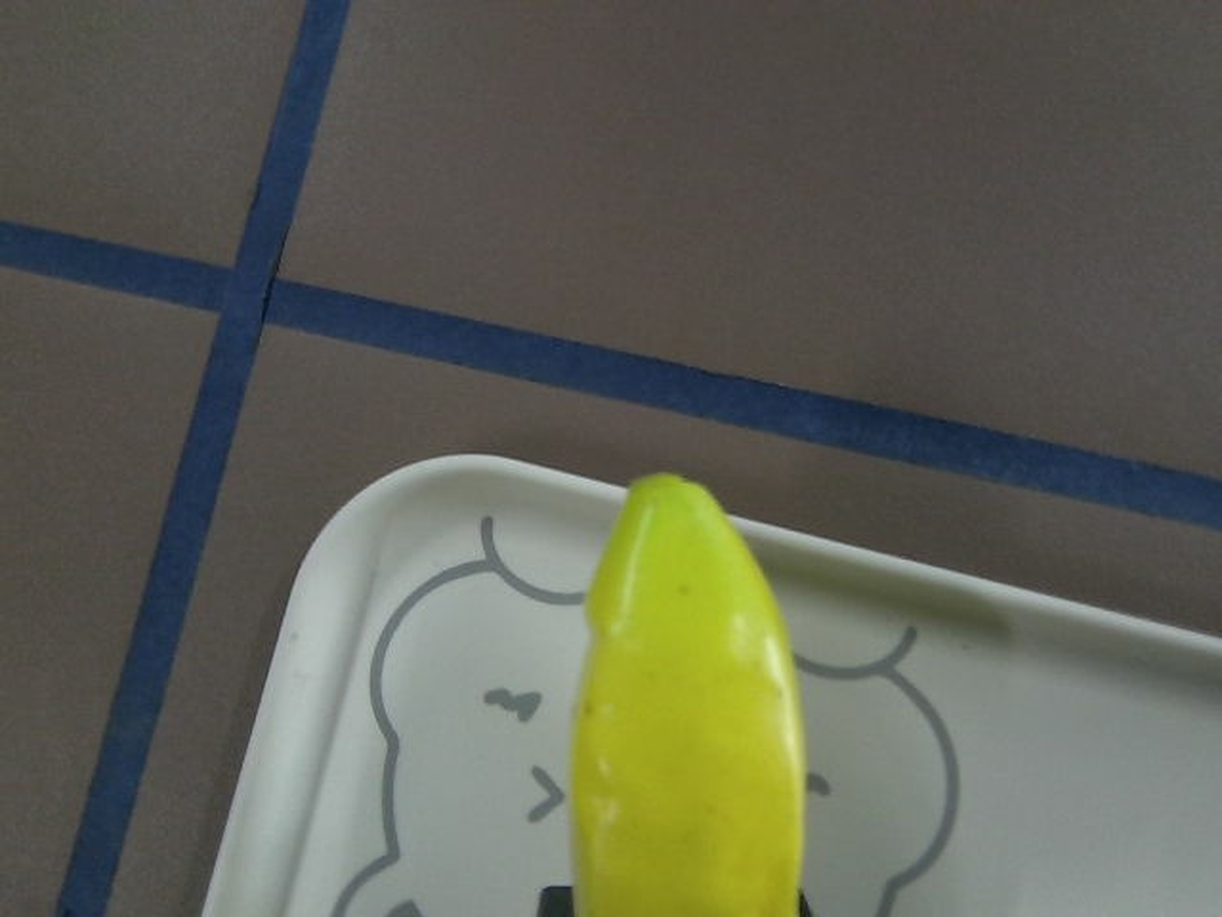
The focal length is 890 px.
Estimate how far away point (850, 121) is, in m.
0.181
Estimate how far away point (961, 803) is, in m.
0.163
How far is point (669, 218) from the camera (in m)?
0.182
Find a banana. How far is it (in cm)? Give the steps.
Position in the image: (690, 759)
Edges: (581, 695), (797, 695)
Size in the image = 797 - 581 = 216 px
Actual size ~ 3.1 cm
Depth = focal length * actual size / size in the image = 890 * 3.1 / 216 = 12.8 cm
